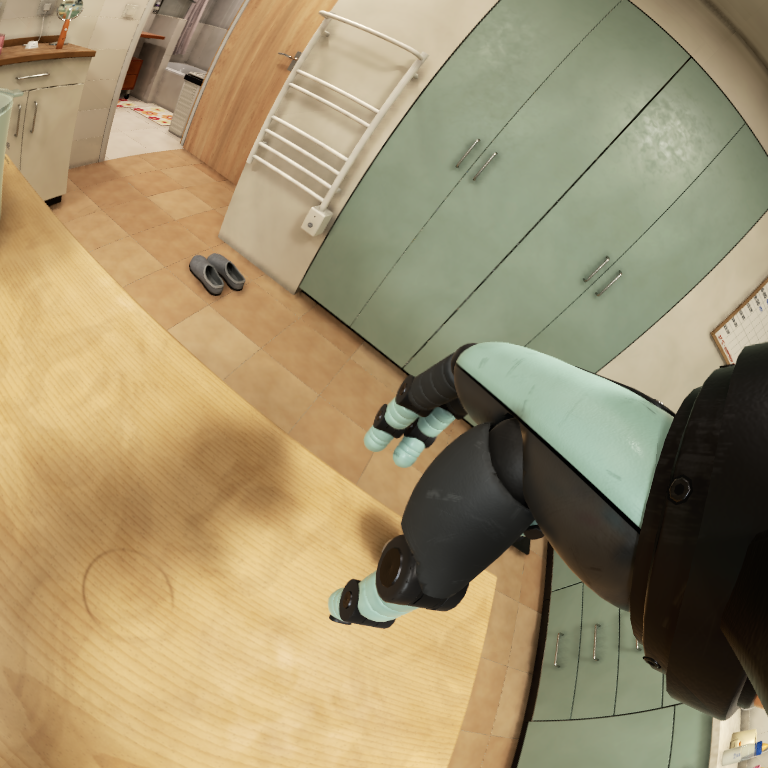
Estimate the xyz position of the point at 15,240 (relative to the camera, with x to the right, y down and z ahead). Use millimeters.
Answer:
(-429, -167, 220)

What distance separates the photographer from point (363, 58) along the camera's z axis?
3.224 ft

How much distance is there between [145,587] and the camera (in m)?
0.169

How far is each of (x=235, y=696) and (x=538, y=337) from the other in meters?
1.550

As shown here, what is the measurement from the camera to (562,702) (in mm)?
811

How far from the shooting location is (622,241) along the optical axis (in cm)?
107.5

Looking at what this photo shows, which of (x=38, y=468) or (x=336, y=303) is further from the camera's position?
(x=336, y=303)

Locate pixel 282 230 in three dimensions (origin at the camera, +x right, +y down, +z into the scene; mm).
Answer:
(-494, -747, 1549)

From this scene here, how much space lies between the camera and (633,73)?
68.1 centimetres

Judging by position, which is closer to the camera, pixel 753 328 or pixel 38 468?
pixel 38 468

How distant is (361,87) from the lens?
106.4cm

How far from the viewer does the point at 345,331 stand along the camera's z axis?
5.890 ft

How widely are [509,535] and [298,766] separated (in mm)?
256

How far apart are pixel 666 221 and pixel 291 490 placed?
1.539 m

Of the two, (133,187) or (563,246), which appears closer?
(563,246)

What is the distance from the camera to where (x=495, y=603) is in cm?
125.3

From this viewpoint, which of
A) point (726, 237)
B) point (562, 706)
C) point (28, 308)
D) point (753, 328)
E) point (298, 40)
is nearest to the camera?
point (28, 308)

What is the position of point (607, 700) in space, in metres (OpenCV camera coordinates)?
(0.776, 1.099, 0.679)

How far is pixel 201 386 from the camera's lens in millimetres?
288

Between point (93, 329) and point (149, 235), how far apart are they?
163.2cm

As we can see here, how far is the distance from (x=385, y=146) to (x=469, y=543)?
1.496m

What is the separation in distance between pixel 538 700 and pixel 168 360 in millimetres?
1643

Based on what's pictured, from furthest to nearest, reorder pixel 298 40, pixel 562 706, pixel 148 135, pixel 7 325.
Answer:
pixel 148 135
pixel 298 40
pixel 562 706
pixel 7 325
